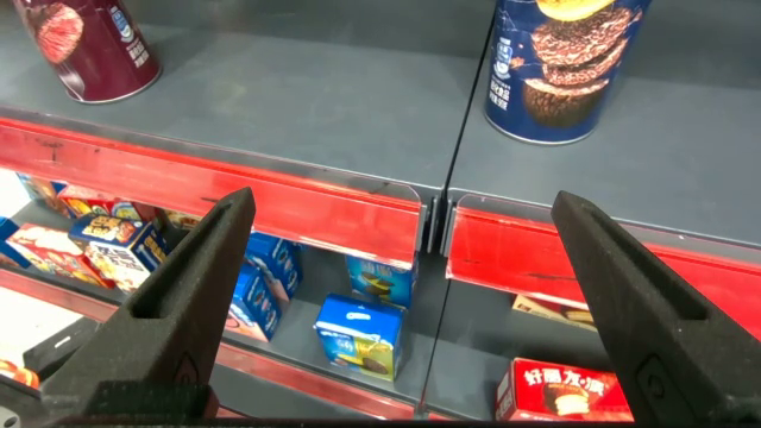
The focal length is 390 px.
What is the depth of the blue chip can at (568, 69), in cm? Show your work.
True span ≈ 6.4 cm
Endpoints: (491, 61), (615, 74)
Apparent span = √((615 - 491)² + (74 - 61)²) = 125 px
Depth = focal length · true span / apparent span = 390 · 6.4 / 125 = 20.0 cm
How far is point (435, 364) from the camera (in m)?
0.563
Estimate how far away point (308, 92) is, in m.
0.280
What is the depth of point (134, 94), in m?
0.289
